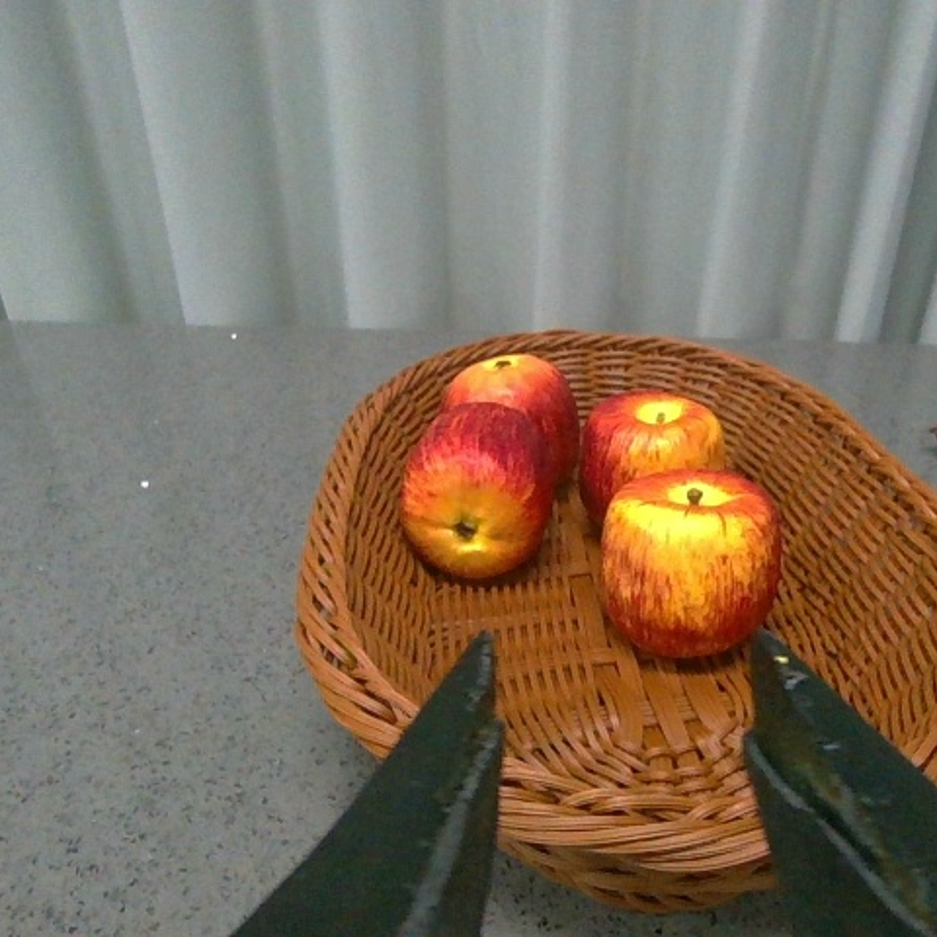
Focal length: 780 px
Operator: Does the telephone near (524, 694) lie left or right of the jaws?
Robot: The camera can't see the telephone from here.
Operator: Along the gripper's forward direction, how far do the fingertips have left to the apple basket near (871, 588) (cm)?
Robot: It's 15.9 cm.
